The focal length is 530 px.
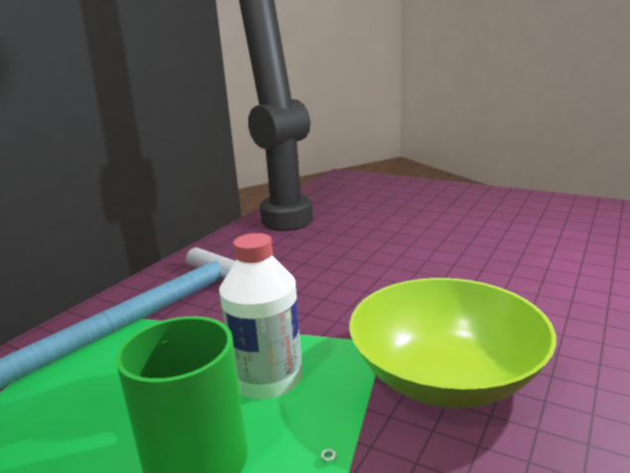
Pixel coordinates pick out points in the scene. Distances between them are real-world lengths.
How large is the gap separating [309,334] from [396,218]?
342mm

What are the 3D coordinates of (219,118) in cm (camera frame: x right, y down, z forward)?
(-21.2, -26.1, 119.8)

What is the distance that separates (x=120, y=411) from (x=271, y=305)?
160 millimetres

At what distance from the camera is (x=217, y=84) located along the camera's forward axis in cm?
117.6

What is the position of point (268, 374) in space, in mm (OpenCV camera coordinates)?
(-39, 115, 448)

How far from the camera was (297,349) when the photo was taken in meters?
0.463

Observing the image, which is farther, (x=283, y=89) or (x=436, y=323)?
(x=283, y=89)

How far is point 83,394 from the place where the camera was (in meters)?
0.480

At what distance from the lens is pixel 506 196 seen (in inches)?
35.40

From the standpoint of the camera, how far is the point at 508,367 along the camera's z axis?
45.9 centimetres

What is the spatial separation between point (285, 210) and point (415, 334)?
344 millimetres

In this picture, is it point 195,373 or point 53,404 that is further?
point 53,404

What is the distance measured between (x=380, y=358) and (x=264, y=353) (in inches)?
4.19

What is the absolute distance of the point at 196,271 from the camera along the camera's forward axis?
63.8 centimetres

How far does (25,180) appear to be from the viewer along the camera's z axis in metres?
0.844

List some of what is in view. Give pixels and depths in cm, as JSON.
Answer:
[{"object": "hammer", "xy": [102, 323], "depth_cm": 55.1}, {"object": "mug", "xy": [185, 405], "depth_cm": 33.7}, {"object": "bowl", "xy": [452, 340], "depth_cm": 51.0}, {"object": "bottle", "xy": [262, 319], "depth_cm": 42.8}]

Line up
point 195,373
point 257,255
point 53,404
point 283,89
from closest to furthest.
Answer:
1. point 195,373
2. point 257,255
3. point 53,404
4. point 283,89

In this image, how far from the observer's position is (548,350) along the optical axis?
413 mm
